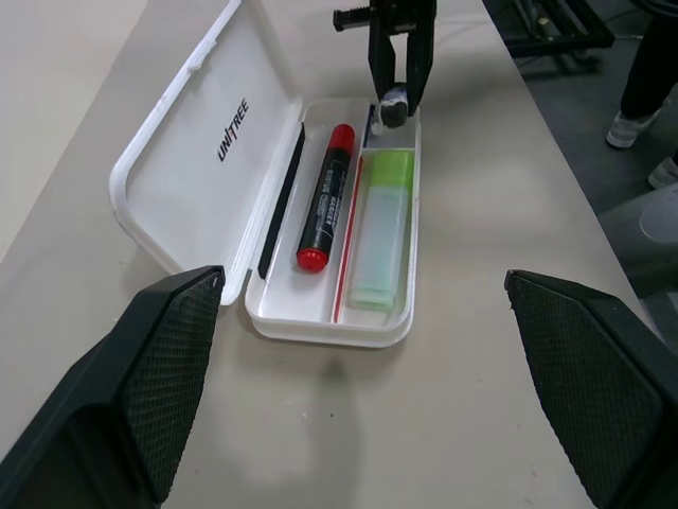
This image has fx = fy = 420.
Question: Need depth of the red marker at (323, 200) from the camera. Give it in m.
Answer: I'd say 0.258 meters.

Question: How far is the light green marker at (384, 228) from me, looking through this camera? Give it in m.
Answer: Depth: 0.251 meters.

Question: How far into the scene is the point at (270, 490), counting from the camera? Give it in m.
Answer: Around 0.184 meters.

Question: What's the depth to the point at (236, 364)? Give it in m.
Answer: About 0.224 meters from the camera.

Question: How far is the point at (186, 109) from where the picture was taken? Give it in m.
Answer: Depth: 0.200 meters.

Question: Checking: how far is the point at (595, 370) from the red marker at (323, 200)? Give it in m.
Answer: Somewhere around 0.203 meters.

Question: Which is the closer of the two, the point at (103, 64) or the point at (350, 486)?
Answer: The point at (350, 486) is closer.

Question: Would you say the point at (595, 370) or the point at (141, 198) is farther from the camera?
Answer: I'd go with the point at (141, 198).

